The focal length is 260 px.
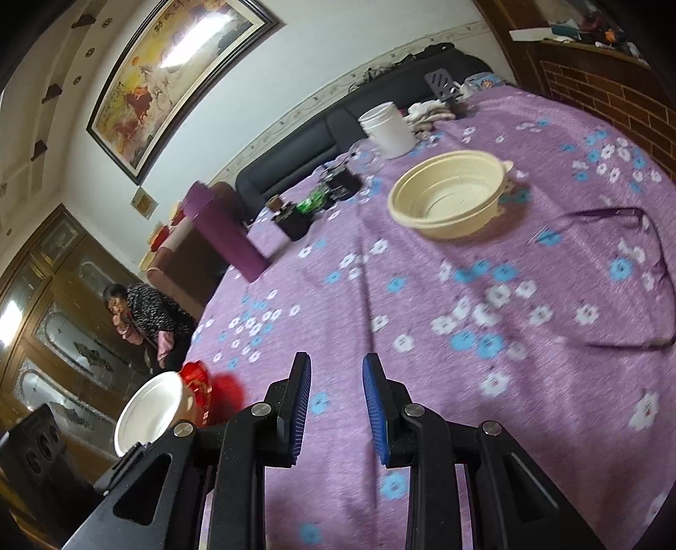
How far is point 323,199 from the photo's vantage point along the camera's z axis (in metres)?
0.507

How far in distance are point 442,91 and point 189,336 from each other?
6.136ft

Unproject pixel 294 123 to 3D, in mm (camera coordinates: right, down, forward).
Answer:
(-270, -1147, 1487)

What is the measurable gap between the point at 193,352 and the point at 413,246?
0.464 meters

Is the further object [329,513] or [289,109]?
[289,109]

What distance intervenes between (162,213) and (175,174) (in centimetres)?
50.5

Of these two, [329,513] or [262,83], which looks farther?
[262,83]

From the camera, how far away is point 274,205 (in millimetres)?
472

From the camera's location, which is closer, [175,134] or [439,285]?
[439,285]

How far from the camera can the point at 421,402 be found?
0.589 feet

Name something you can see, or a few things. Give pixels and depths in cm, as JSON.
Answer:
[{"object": "cream bowl", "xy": [448, 194], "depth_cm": 30.0}]

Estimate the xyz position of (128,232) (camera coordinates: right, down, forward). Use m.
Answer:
(-2.375, -0.692, 2.252)

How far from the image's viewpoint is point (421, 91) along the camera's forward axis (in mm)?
1045

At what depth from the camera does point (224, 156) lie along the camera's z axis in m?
1.679

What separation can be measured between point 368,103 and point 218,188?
49.55 inches

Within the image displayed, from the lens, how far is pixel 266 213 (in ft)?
2.488

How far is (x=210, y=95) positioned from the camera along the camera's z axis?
1.293 metres

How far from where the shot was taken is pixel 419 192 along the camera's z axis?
31.1 centimetres
